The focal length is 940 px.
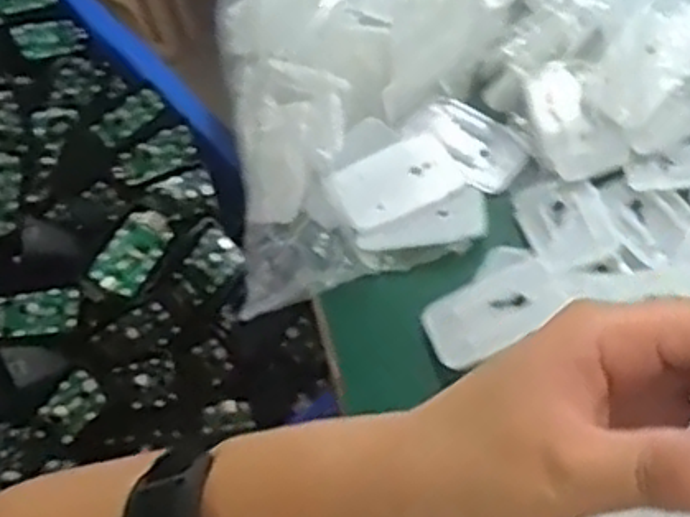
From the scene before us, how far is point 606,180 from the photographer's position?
504 millimetres

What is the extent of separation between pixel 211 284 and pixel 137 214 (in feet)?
0.234

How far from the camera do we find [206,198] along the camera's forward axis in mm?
702

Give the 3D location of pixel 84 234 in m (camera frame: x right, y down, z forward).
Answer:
(-0.180, -0.018, 0.713)

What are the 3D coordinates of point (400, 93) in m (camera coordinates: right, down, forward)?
(0.033, -0.096, 0.543)

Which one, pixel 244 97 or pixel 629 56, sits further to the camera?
pixel 244 97

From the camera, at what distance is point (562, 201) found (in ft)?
1.613

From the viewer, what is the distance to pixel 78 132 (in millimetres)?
751

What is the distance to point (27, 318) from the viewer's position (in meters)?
0.679

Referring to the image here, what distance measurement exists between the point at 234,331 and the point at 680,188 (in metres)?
0.334

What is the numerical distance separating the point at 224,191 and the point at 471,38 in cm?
23.4

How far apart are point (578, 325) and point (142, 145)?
0.549 metres

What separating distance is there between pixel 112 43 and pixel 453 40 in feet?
1.427

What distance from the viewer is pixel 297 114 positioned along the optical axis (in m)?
0.541

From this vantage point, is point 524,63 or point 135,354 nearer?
point 524,63

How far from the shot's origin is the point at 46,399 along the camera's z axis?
2.124 ft

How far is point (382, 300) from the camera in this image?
1.652 ft

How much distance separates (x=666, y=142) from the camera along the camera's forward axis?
499mm

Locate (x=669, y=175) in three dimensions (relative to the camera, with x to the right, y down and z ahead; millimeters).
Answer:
(173, -44, 482)

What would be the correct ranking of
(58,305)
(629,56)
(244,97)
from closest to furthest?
(629,56) < (244,97) < (58,305)

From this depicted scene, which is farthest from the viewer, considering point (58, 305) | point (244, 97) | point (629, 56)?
point (58, 305)

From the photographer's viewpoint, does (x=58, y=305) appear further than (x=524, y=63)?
Yes

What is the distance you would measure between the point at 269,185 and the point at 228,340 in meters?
0.183
